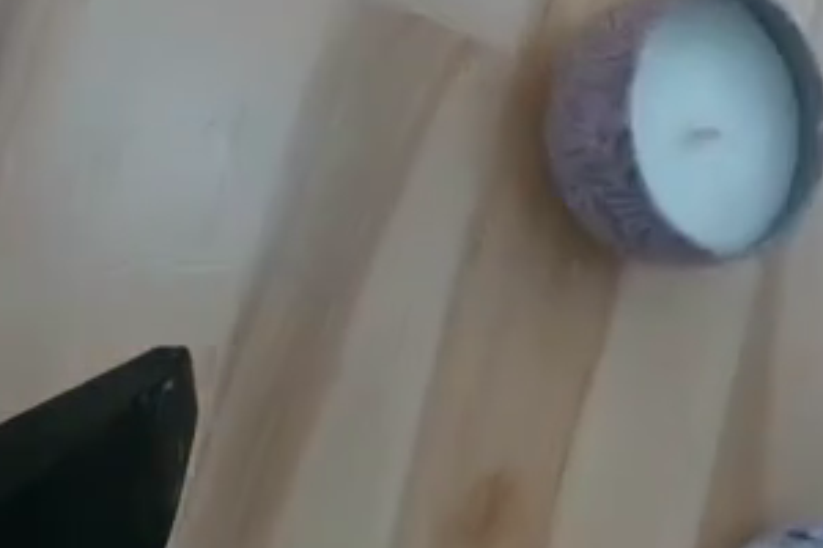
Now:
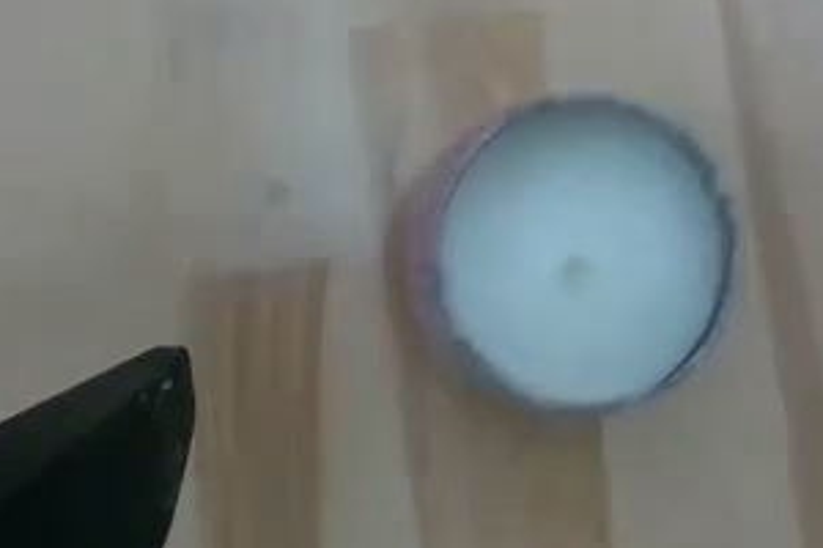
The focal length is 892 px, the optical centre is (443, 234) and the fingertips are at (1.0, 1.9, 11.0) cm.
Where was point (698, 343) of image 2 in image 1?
[774, 226]
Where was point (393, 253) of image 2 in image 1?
[526, 63]
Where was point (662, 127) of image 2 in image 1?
[780, 41]
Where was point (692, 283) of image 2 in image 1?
[778, 176]
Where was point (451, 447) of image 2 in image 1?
[504, 247]
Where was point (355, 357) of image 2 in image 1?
[462, 132]
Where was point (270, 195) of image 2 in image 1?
out of view
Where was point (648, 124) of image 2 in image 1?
[771, 35]
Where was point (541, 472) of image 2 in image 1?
[562, 300]
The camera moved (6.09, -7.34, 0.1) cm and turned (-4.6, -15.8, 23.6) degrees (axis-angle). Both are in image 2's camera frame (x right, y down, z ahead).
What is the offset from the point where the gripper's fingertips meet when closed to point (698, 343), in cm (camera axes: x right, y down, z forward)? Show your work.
Match in image 1: (774, 226)
Lens distortion: small
Corrected for the turn = (774, 226) rotated by (4.6, 15.8, -23.6) degrees = (1038, -61)
Parallax in y = -61 − 343 = -404 px
Pixels from centre = -61 − 234 = -295 px
Depth = (focal length × move down − pixels from centre × move ahead) ÷ parallax = (892 × (-7.34) − (-295) × 0.1) ÷ (-404) = (-6547.28 − (-29.5)) ÷ (-404) = -6517.78 ÷ (-404) = 16.1 cm
Right of the camera = (x − centre x) × depth ÷ focal length = (698 − 443) × 16.1 ÷ 892 = 4.6 cm
Down from the camera = (y − centre y) × depth ÷ focal length = (343 − 234) × 16.1 ÷ 892 = 2.0 cm
From the fingertips = (right, down, depth) − fingertips = (4.6, 2.0, 16.1) − (1.0, 1.9, 11.0) = (3.6, 0.1, 5.1) cm
Is that point where the fingertips would close? no
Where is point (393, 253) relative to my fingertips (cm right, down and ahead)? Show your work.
Match in image 1: (526, 63)
Lens distortion: small
Corrected for the turn = (526, 63) rotated by (4.6, 15.8, -23.6) degrees = (685, -96)
Parallax in y = -96 − 253 = -349 px
Pixels from centre = -96 − 234 = -330 px
Depth = (focal length × move down − pixels from centre × move ahead) ÷ parallax = (892 × (-7.34) − (-330) × 0.1) ÷ (-349) = (-6547.28 − (-33)) ÷ (-349) = -6514.28 ÷ (-349) = 18.7 cm
Right of the camera = (x − centre x) × depth ÷ focal length = (393 − 443) × 18.7 ÷ 892 = -1.0 cm
Down from the camera = (y − centre y) × depth ÷ focal length = (253 − 234) × 18.7 ÷ 892 = 0.4 cm
From the fingertips = (right, down, depth) − fingertips = (-1.0, 0.4, 18.7) − (1.0, 1.9, 11.0) = (-2.0, -1.5, 7.7) cm
Is that point where the fingertips would close? no
